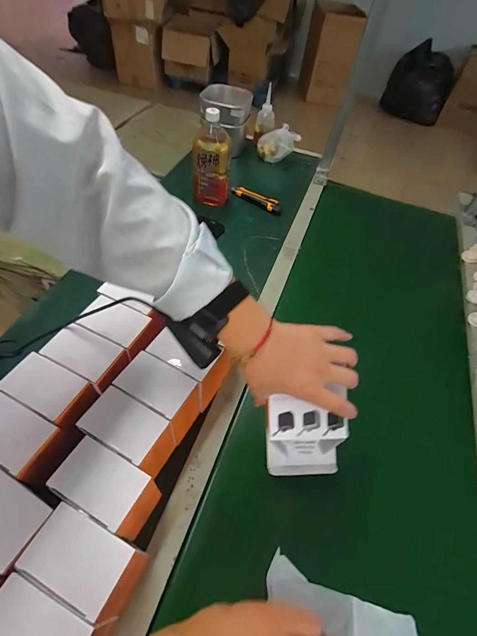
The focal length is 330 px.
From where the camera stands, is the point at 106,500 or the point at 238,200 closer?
the point at 106,500

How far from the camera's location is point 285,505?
53.9cm

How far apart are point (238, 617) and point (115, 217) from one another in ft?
1.305

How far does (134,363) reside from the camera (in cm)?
46.8

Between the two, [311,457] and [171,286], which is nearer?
[171,286]

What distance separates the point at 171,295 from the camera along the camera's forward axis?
12.92 inches

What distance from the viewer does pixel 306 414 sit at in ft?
1.353

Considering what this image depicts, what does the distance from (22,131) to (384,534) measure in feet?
2.153

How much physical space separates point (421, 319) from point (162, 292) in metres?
0.871

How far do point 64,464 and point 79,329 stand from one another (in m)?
0.189

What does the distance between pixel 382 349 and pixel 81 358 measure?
0.893 m

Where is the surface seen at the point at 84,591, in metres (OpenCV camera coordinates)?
(-0.146, 0.260, 0.317)

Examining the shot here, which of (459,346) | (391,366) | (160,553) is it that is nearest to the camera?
(160,553)

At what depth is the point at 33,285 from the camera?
915 millimetres

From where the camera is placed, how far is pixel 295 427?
0.410 metres

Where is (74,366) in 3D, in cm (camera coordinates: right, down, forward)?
(-22.5, 6.6, 45.5)

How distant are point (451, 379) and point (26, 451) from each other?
101.3cm

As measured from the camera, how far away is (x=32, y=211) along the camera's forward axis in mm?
276

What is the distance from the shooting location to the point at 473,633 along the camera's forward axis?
42.6 centimetres

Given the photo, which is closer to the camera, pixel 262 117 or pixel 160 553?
pixel 160 553

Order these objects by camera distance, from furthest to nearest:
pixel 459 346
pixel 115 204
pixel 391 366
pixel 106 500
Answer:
pixel 391 366, pixel 459 346, pixel 106 500, pixel 115 204

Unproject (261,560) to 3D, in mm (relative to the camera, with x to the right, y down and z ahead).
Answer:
(35, 366, 503)

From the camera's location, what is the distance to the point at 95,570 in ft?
1.072
